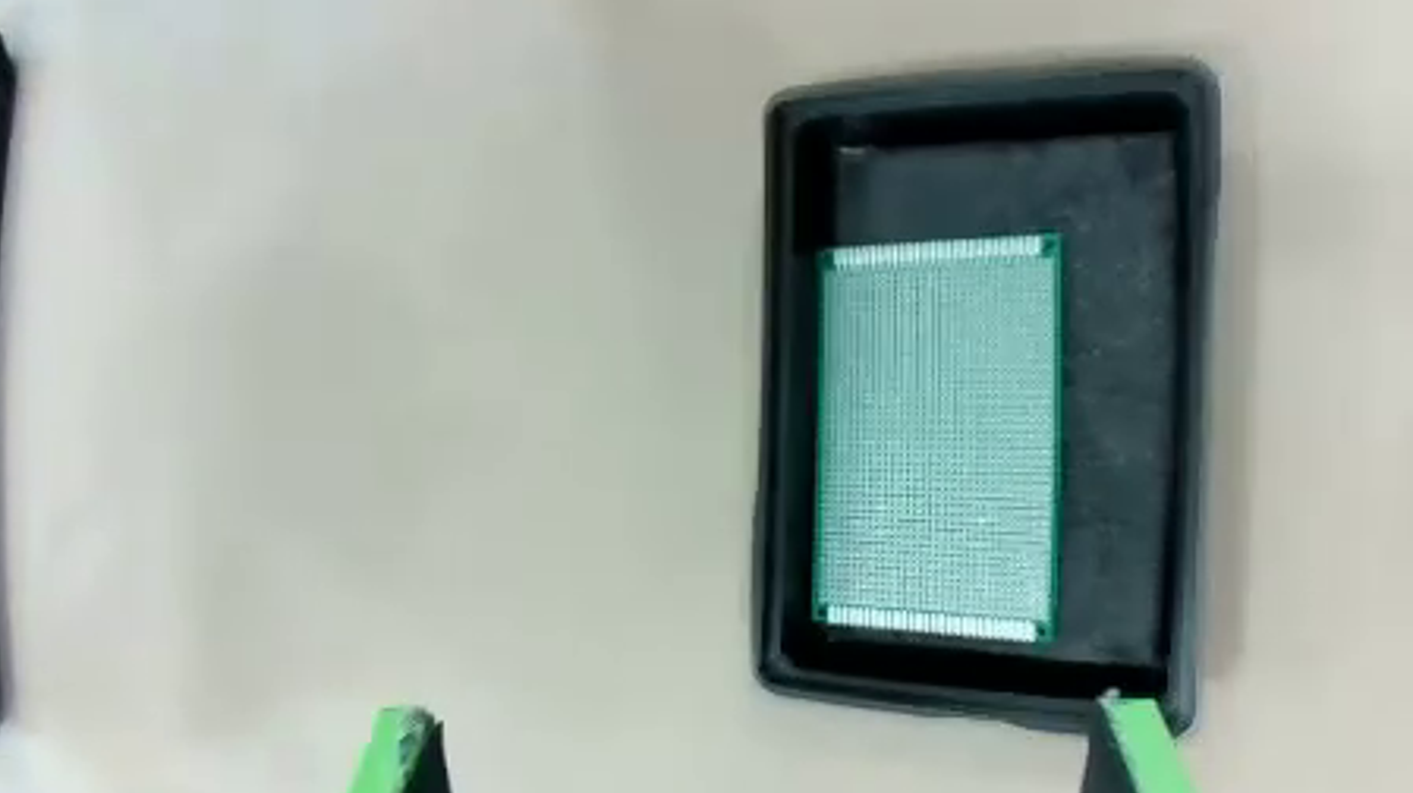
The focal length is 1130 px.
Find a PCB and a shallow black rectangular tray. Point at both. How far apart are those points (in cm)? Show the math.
PCB: at (939, 438), depth ≈ 34.4 cm
Shallow black rectangular tray: at (804, 394), depth ≈ 35.5 cm
Gap in the image plane ≈ 4.3 cm
Depth gap = 35.5 - 34.4 = 1.1 cm
Distance = sqrt(gap in the image plane^2 + depth gap^2) = sqrt(4.3^2 + 1.1^2) = 4.4 cm
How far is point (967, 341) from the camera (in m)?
0.340
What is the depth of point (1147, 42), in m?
0.320
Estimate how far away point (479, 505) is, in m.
0.441
